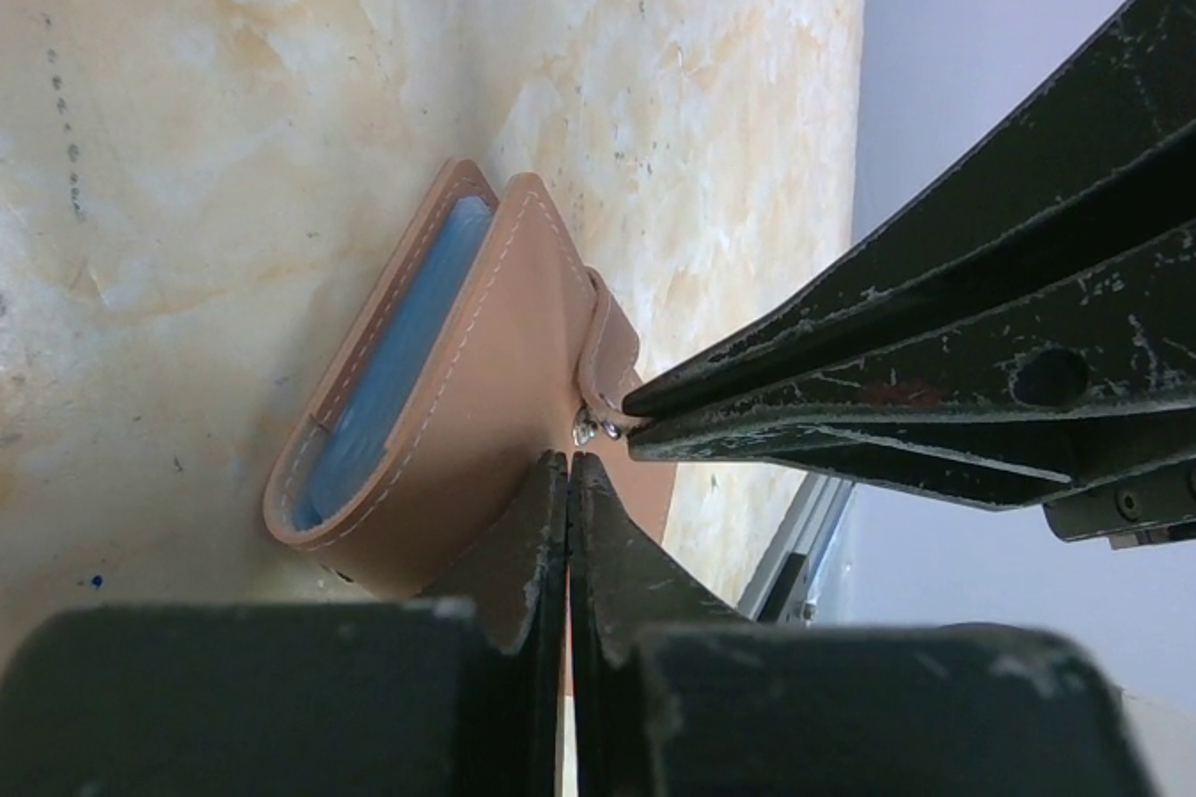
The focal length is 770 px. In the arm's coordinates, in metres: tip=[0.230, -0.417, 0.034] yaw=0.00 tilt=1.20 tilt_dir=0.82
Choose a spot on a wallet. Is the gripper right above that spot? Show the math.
Wallet: pixel (479, 375)
Where the gripper would land: (473, 456)
Gap right in the image: about -0.027 m
Gap up in the image: about 0.021 m
Image right, in the arm's axes = (cos(yaw), sin(yaw)) = (cos(0.00), sin(0.00)) = (1.000, 0.000)
Image up, in the arm's axes = (-sin(yaw), cos(yaw)) = (0.000, 1.000)
Move = gap right * image right + gap up * image up = -0.027 * (1.000, 0.000) + 0.021 * (0.000, 1.000) = (-0.027, 0.021) m
New position = tip + move = (0.230, -0.417) + (-0.027, 0.021) = (0.203, -0.396) m
Distance to move = sqrt((-0.027)^2 + 0.021^2) = 0.034 m
Lined up (within 0.02 m)? 0.034 >= 0.02, so no
